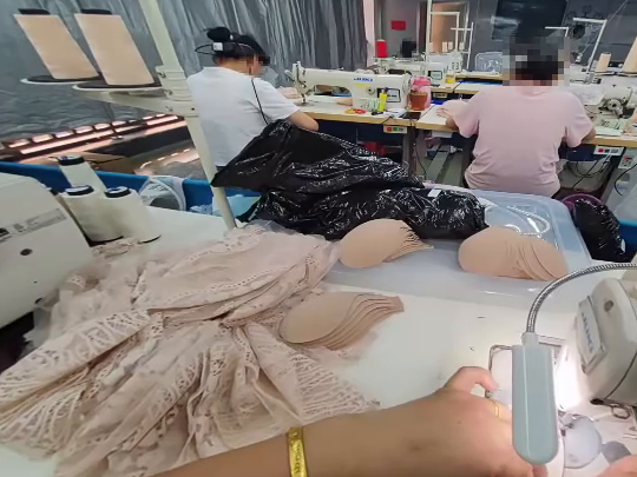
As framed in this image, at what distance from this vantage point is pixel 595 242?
52.5 centimetres

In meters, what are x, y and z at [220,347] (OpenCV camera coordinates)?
(-0.082, 0.132, 0.398)

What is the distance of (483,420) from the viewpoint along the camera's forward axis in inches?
9.92

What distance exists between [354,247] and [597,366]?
1.196 ft

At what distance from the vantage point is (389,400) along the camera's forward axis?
360mm

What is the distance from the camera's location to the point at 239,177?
0.567 meters

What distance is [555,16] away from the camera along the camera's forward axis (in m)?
3.715

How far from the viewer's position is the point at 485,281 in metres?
0.489

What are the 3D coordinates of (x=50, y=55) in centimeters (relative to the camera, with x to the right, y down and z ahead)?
(-35.3, -33.8, 60.2)

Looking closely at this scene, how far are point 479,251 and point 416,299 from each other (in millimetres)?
126

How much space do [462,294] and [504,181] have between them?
2.764 ft

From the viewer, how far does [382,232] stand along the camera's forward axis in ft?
1.740

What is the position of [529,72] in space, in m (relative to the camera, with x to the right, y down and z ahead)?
(0.735, -0.796, 1.098)

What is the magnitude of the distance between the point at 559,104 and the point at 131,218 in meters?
1.154

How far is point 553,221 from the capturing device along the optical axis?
1.920 feet

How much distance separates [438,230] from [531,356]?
0.336 metres

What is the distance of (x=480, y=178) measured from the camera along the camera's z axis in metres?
1.179
